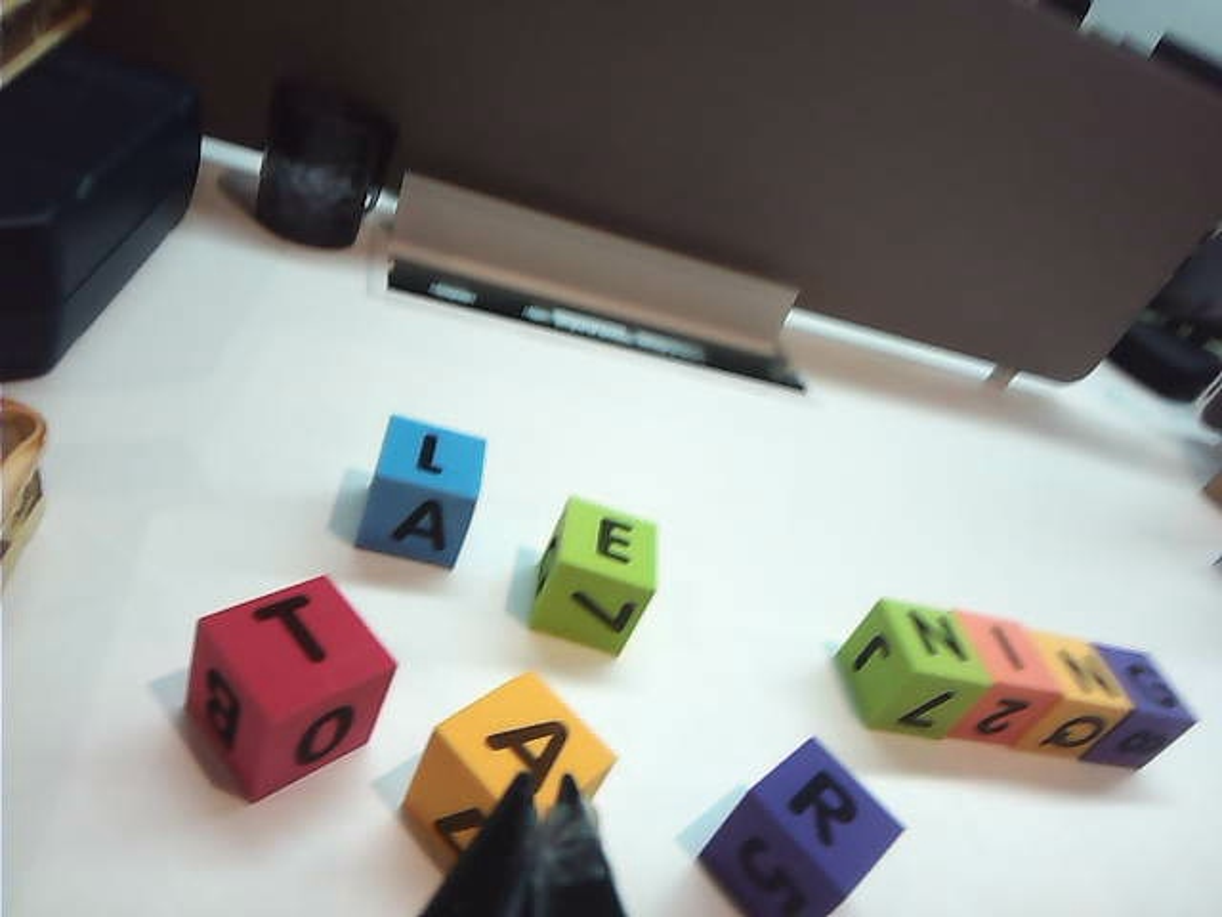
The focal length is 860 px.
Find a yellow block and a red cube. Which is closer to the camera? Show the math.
Yellow block: pixel (1093, 705), depth ≈ 48.2 cm
Red cube: pixel (291, 673), depth ≈ 30.5 cm
Compare the depths: 30.5 < 48.2
Closer to the camera: red cube
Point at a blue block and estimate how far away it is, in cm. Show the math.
Pixel: (430, 467)
Endpoints: (407, 557), (440, 427)
Span in the image = √((440 - 407)² + (557 - 427)²) = 134 px
Actual span ≈ 6.8 cm
Distance = focal length × actual span / span in the image = 860 × 6.8 / 134 = 43.6 cm
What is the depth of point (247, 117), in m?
0.665
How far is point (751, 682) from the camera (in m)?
0.463
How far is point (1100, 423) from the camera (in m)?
1.030
